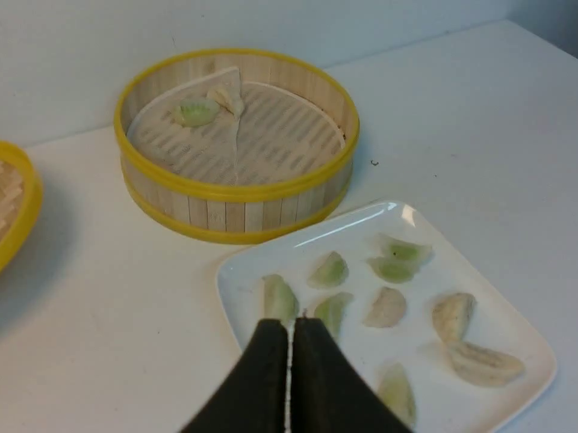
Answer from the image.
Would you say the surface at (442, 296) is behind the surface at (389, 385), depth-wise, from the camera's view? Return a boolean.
true

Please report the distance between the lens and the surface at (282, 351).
approx. 97 mm

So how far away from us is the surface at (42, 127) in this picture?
approx. 613 mm

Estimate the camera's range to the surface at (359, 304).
approx. 484 mm

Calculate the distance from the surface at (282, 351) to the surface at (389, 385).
approx. 355 mm

